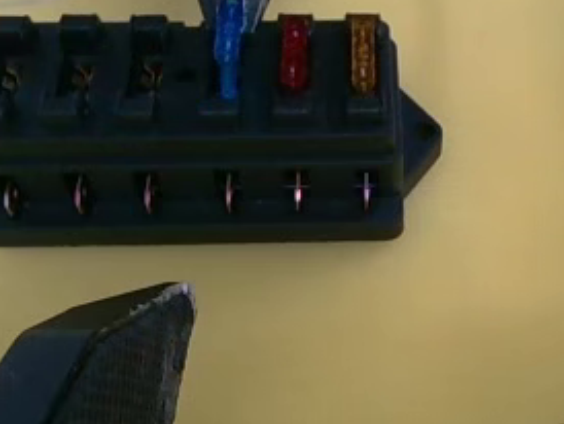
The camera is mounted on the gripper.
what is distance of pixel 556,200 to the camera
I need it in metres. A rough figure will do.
0.19
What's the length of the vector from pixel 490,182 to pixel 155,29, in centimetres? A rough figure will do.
8
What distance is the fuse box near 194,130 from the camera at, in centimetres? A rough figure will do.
17
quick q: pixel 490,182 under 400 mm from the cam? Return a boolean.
True
